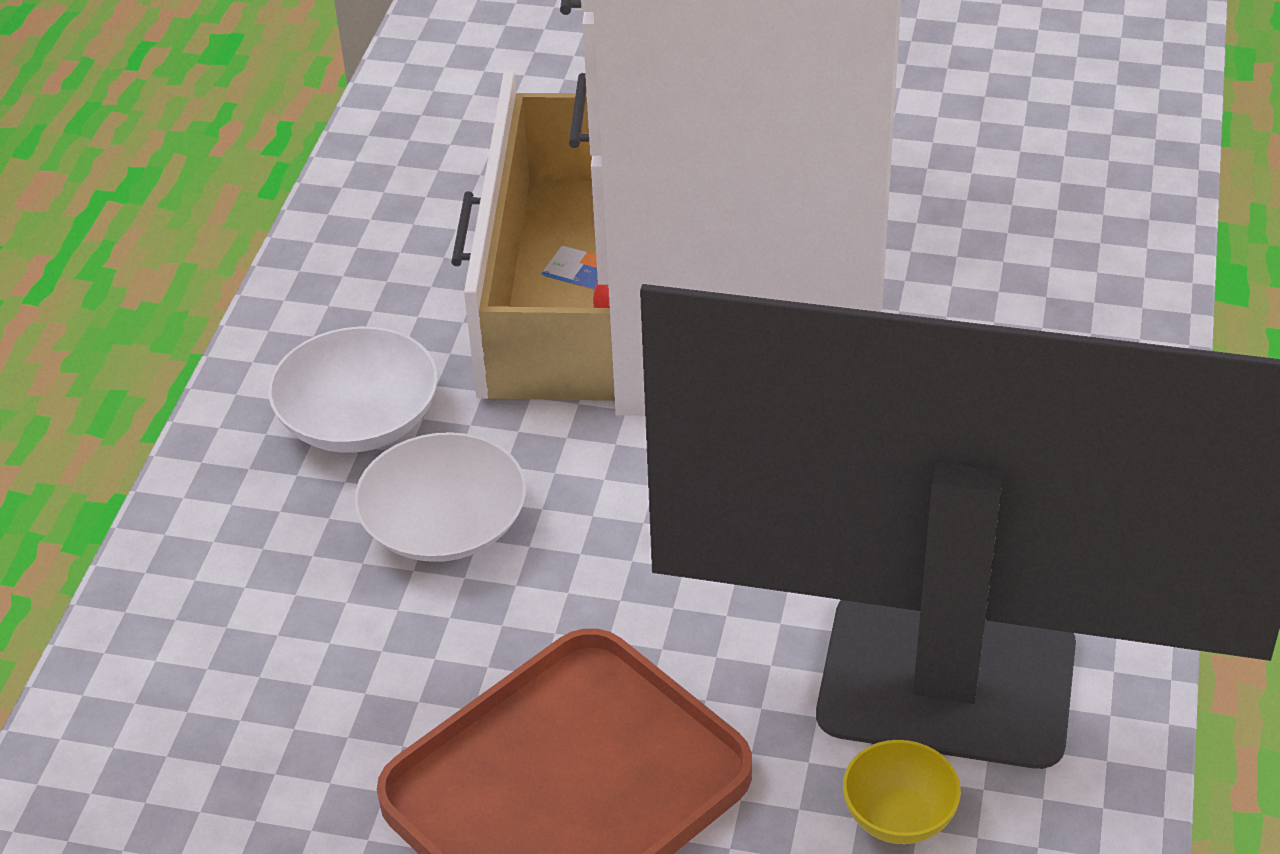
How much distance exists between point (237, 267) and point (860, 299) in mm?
1986

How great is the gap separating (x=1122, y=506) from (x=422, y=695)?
648mm

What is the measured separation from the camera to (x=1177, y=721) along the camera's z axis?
1896 mm

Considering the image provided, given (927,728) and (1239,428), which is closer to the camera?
(1239,428)

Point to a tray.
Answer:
(569, 761)

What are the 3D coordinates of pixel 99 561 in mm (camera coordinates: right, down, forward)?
(-523, 130, 2076)

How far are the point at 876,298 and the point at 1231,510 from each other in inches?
18.62

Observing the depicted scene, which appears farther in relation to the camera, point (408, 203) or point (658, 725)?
point (408, 203)

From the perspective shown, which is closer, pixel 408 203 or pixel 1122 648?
pixel 1122 648

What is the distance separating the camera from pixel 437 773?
1.878m

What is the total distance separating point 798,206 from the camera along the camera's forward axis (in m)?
1.997

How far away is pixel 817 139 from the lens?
1.943 metres

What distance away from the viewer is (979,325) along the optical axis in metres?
1.642

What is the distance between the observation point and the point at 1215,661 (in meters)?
3.107

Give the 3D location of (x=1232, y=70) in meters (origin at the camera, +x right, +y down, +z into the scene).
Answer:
(1.146, -0.690, 4.153)

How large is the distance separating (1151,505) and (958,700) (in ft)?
0.932

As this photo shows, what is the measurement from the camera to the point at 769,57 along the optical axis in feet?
6.181

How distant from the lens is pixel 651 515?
1.865 meters
